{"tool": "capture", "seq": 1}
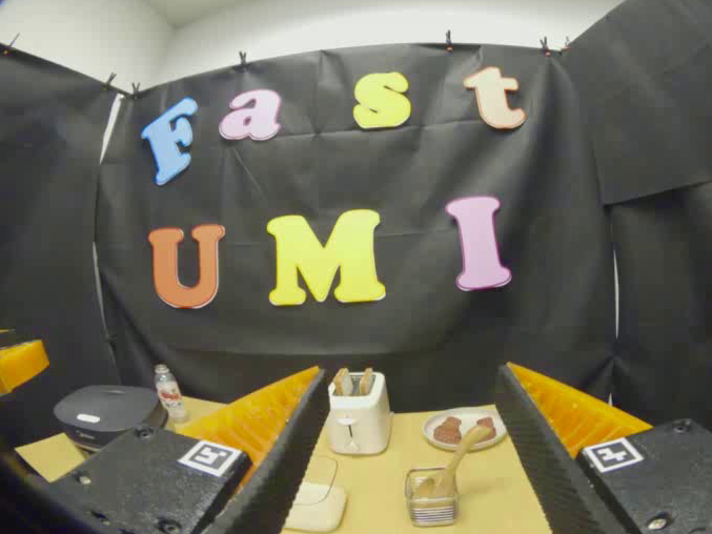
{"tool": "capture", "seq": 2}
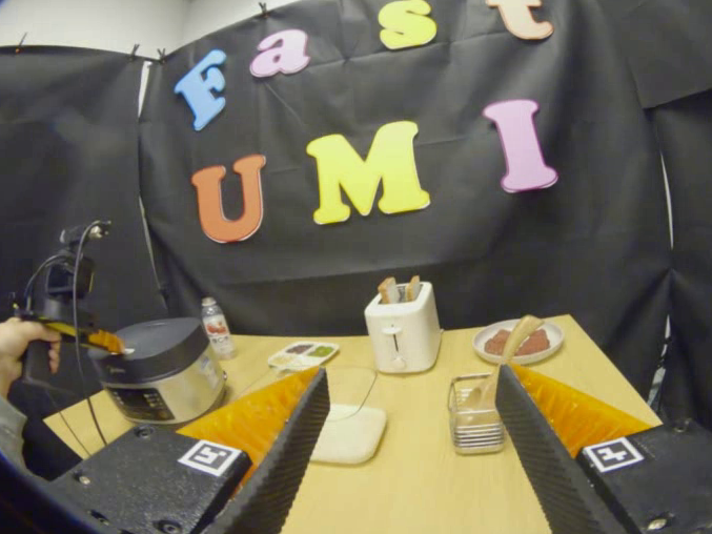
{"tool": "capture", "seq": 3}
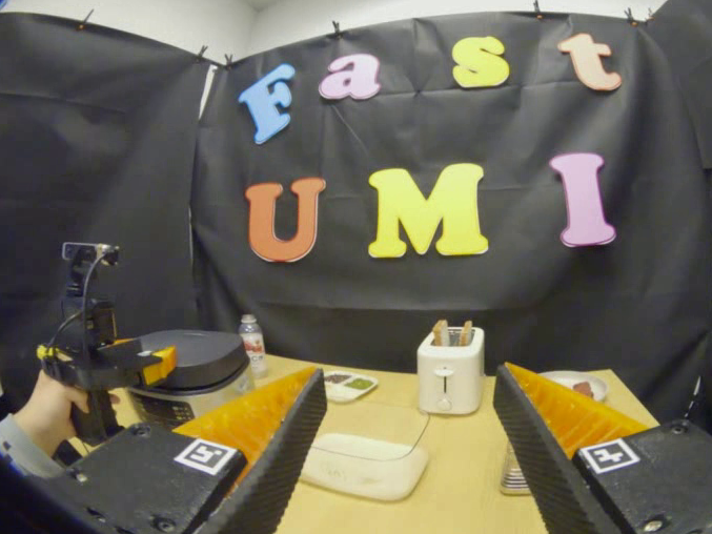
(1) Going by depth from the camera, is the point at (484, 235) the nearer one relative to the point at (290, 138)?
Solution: Yep.
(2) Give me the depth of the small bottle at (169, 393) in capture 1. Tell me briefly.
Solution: 75.7 cm from the camera.
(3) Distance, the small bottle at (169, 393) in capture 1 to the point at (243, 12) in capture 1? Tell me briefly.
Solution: Around 242.1 cm, point to point.
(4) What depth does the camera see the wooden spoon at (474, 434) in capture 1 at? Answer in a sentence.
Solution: It's roughly 44.2 cm from the lens.
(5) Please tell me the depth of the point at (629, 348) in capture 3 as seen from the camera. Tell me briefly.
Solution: Roughly 72.5 cm from the viewpoint.
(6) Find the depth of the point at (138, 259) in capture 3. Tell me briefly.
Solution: 101.9 cm.
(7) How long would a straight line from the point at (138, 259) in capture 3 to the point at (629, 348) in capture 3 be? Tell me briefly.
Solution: Approximately 161.8 cm.
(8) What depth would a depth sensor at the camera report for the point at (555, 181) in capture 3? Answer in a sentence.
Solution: The point at (555, 181) in capture 3 sits about 82.4 cm away.
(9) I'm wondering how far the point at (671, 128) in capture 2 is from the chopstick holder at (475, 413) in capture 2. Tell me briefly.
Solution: Close to 101.8 cm.
